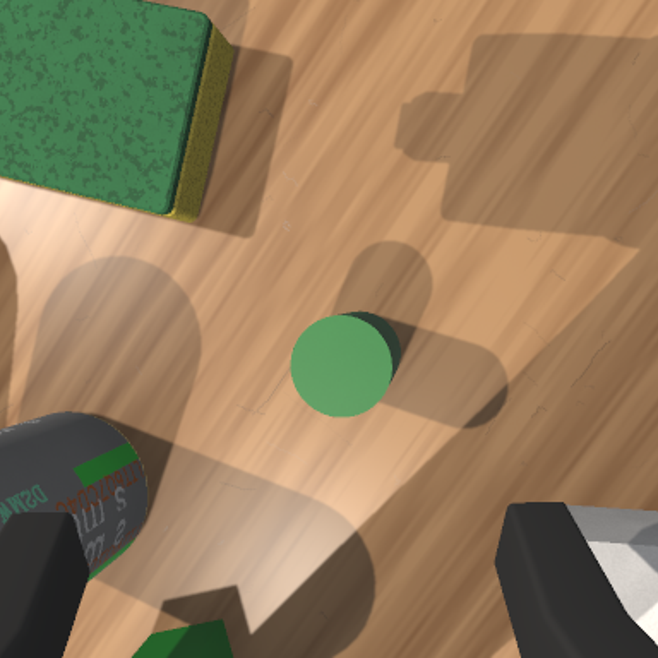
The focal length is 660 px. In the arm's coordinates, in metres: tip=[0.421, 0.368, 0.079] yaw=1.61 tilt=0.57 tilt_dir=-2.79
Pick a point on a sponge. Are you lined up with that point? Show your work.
Sponge: pixel (72, 96)
Where the gripper would land: (374, 403)
Error right in the image: about -0.109 m
Error up in the image: about 0.104 m
Image right, in the arm's axes = (cos(yaw), sin(yaw)) = (cos(1.61), sin(1.61)) = (-0.039, 0.999)
Image up, in the arm's axes = (-sin(yaw), cos(yaw)) = (-0.999, -0.039)
Move = error right * image right + error up * image up = -0.109 * (-0.039, 0.999) + 0.104 * (-0.999, -0.039) = (-0.100, -0.113) m
New position = tip + move = (0.421, 0.368) + (-0.100, -0.113) = (0.321, 0.255) m
Length of the move = sqrt((-0.100)^2 + (-0.113)^2) = 0.151 m
Lined up (within 0.02 m)? 0.151 >= 0.02, so no
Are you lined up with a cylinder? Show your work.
Cylinder: pixel (345, 364)
Where the gripper would land: (374, 403)
Error right in the image: about -0.009 m
Error up in the image: about 0.012 m
Image right, in the arm's axes = (cos(yaw), sin(yaw)) = (cos(1.61), sin(1.61)) = (-0.039, 0.999)
Image up, in the arm's axes = (-sin(yaw), cos(yaw)) = (-0.999, -0.039)
Move = error right * image right + error up * image up = -0.009 * (-0.039, 0.999) + 0.012 * (-0.999, -0.039) = (-0.012, -0.009) m
New position = tip + move = (0.421, 0.368) + (-0.012, -0.009) = (0.409, 0.359) m
Length of the move = sqrt((-0.012)^2 + (-0.009)^2) = 0.015 m
Lined up (within 0.02 m)? 0.015 < 0.02, so yes
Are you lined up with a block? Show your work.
Block: pixel (652, 573)
Where the gripper would land: (374, 403)
Error right in the image: about 0.087 m
Error up in the image: about -0.054 m
Image right, in the arm's axes = (cos(yaw), sin(yaw)) = (cos(1.61), sin(1.61)) = (-0.039, 0.999)
Image up, in the arm's axes = (-sin(yaw), cos(yaw)) = (-0.999, -0.039)
Move = error right * image right + error up * image up = 0.087 * (-0.039, 0.999) + (-0.054) * (-0.999, -0.039) = (0.051, 0.089) m
New position = tip + move = (0.421, 0.368) + (0.051, 0.089) = (0.472, 0.457) m
Length of the move = sqrt(0.051^2 + 0.089^2) = 0.103 m
Lined up (within 0.02 m)? 0.103 >= 0.02, so no
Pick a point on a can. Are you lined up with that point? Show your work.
Can: pixel (0, 484)
Where the gripper would land: (374, 403)
Error right in the image: about -0.107 m
Error up in the image: about -0.022 m
Image right, in the arm's axes = (cos(yaw), sin(yaw)) = (cos(1.61), sin(1.61)) = (-0.039, 0.999)
Image up, in the arm's axes = (-sin(yaw), cos(yaw)) = (-0.999, -0.039)
Move = error right * image right + error up * image up = -0.107 * (-0.039, 0.999) + (-0.022) * (-0.999, -0.039) = (0.026, -0.106) m
New position = tip + move = (0.421, 0.368) + (0.026, -0.106) = (0.447, 0.262) m
Length of the move = sqrt(0.026^2 + (-0.106)^2) = 0.109 m
Lined up (within 0.02 m)? 0.109 >= 0.02, so no
